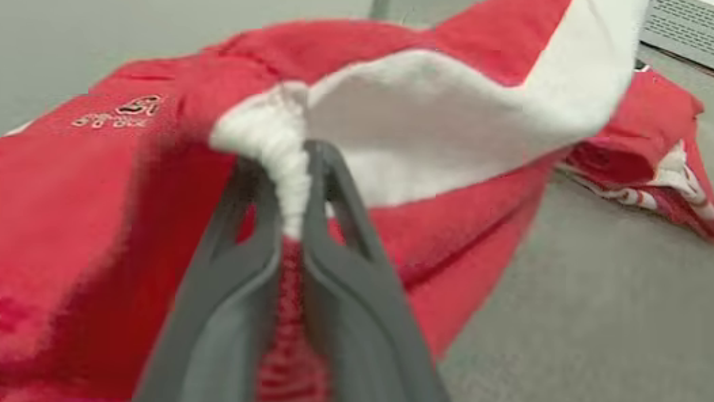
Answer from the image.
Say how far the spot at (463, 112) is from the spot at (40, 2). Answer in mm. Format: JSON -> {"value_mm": 548}
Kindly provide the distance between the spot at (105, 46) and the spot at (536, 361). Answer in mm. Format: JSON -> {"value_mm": 569}
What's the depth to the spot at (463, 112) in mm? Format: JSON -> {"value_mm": 155}
